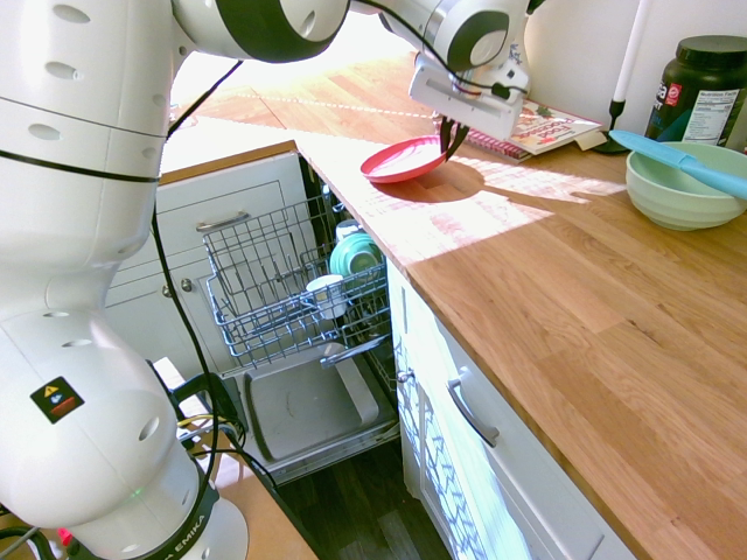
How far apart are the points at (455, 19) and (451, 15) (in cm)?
0.9
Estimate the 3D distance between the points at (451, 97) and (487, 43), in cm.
17.1
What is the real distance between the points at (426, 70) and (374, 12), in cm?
34.0
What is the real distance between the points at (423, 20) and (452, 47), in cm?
5.7
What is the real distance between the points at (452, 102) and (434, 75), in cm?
5.4
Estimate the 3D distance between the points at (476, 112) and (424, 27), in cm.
20.5
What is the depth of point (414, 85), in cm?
80.7
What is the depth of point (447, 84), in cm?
77.7
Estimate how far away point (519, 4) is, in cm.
63.5
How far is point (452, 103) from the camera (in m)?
0.793
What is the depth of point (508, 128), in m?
0.770
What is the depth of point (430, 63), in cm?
76.5
